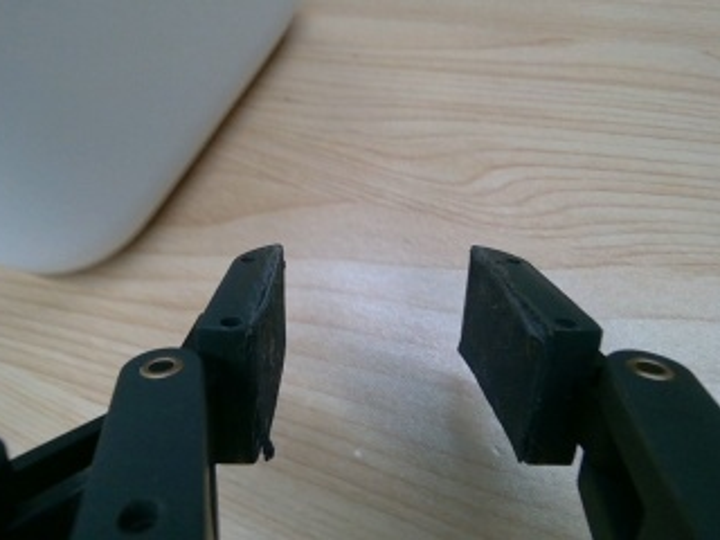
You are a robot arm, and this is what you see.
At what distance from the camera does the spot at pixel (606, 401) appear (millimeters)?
68 millimeters
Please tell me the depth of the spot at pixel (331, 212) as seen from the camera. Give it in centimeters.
15.8 centimeters
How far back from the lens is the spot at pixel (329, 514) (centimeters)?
11.4 centimeters
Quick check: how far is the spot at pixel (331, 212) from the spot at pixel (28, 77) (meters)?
0.087 meters
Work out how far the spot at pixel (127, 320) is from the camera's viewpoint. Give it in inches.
5.7 inches
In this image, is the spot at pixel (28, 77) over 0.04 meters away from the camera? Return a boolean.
true
